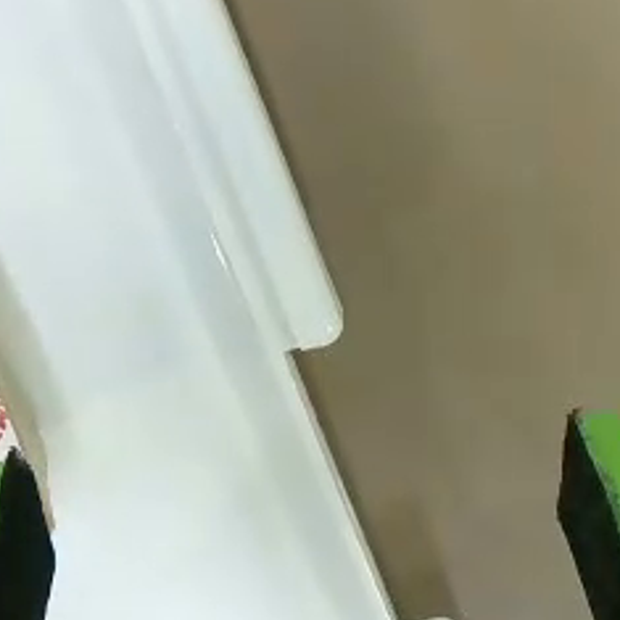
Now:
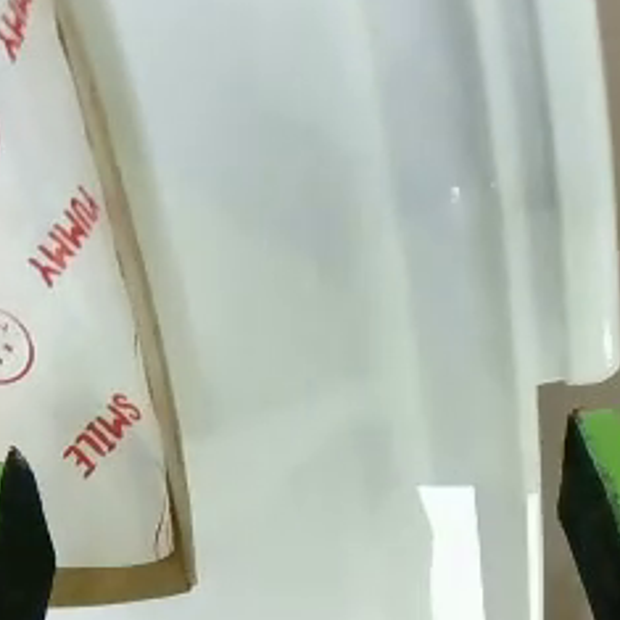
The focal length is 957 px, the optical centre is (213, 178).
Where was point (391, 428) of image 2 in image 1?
[204, 400]
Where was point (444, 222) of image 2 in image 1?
[197, 237]
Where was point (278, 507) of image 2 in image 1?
[136, 472]
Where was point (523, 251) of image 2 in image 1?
[240, 254]
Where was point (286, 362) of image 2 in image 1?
[110, 357]
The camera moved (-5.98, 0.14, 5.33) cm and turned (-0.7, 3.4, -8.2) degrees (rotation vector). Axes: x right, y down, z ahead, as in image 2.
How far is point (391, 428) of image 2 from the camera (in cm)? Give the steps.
Match in image 1: (204, 400)
Lens distortion: too large to triangulate
Estimated depth ≈ 18.5 cm
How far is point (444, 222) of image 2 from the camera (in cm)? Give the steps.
Match in image 1: (197, 237)
Lens distortion: small
Without the rotation = (197, 237) rotated by (0.7, -3.4, 8.2) degrees = (133, 219)
Disparity in x = 133 - 444 = -311 px
Pixels from centre = 133 - 213 = -80 px
Depth = (focal length * move right - pixels from centre * move ahead) / disparity = (957 * (-5.98) - (-80) * 5.33) / (-311) = (-5722.86 - (-426.4)) / (-311) = -5296.46 / (-311) = 17.0 cm
